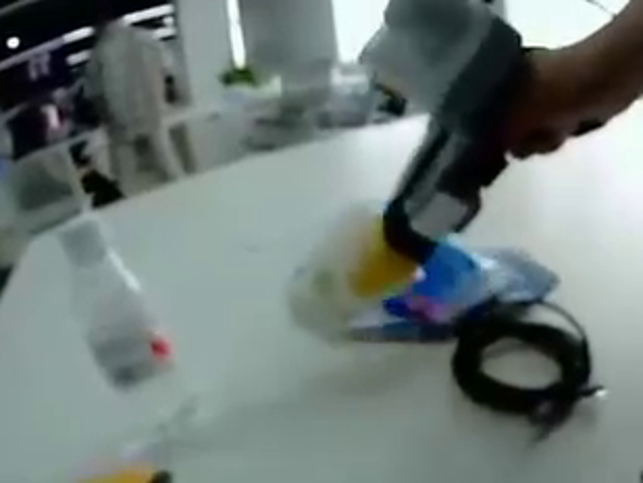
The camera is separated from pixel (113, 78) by 2.38 m.
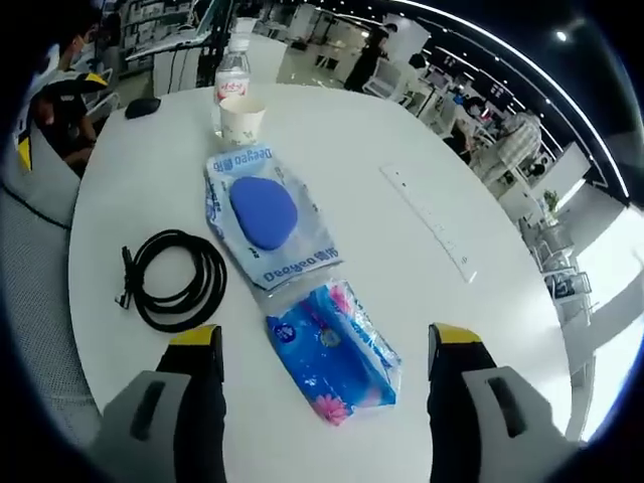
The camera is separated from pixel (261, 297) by 0.20 m.
